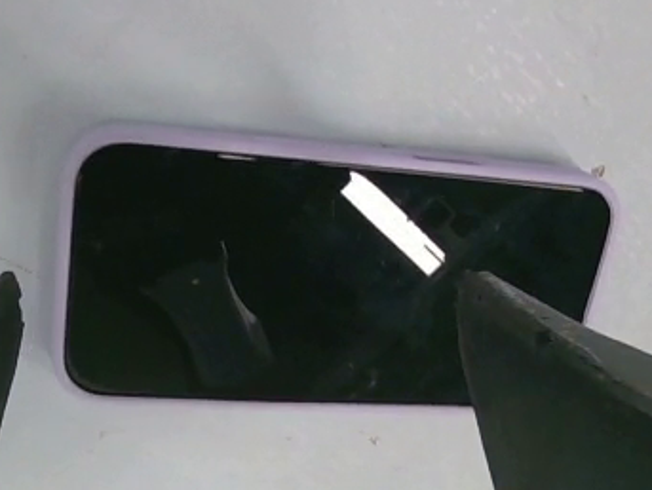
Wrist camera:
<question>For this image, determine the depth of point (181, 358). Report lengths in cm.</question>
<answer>19.9 centimeters</answer>
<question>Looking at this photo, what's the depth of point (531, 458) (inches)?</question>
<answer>4.7 inches</answer>
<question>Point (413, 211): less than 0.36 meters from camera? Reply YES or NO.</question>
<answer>YES</answer>
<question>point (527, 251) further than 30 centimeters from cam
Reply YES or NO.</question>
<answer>NO</answer>
